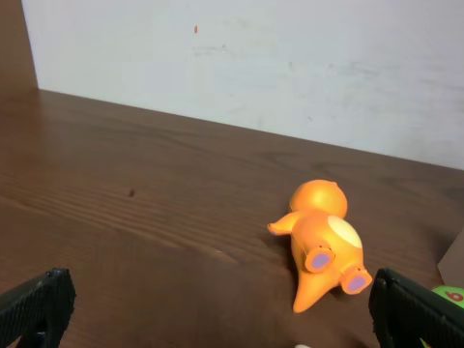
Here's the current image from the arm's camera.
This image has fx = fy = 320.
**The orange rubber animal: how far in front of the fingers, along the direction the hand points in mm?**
143 mm

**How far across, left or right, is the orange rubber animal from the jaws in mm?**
right 95 mm

